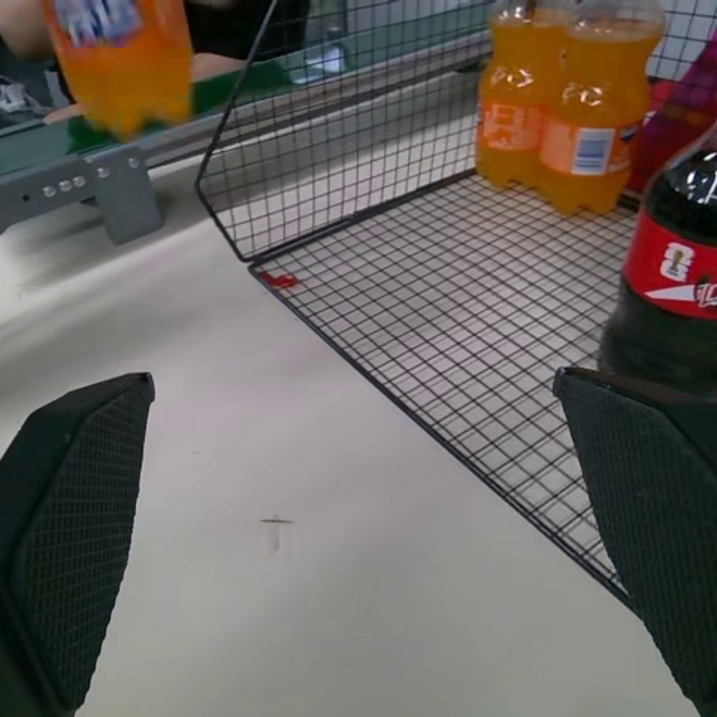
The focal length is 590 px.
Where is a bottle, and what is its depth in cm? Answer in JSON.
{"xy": [601, 103], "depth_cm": 37.2}
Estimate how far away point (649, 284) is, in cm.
24.7
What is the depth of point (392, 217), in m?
0.456
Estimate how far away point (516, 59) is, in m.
0.409
